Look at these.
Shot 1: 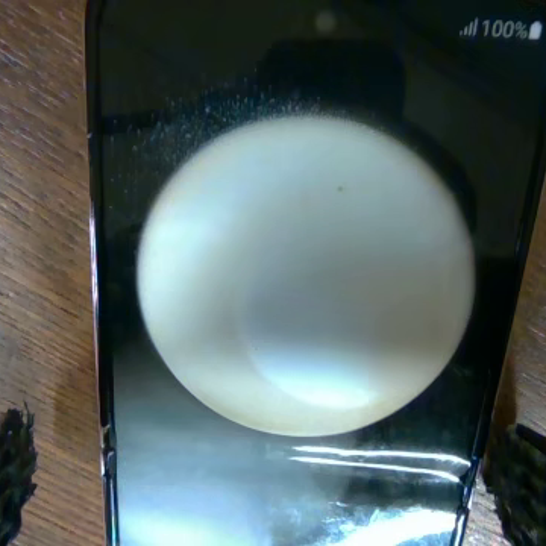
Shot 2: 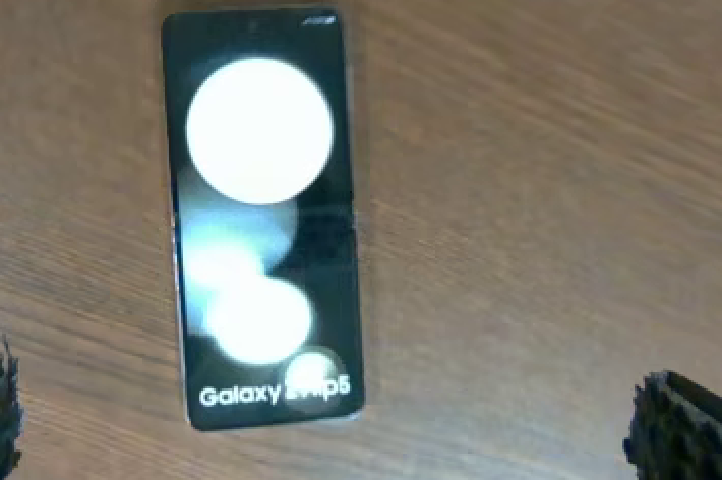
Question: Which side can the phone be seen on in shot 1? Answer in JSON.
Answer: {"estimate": "right"}

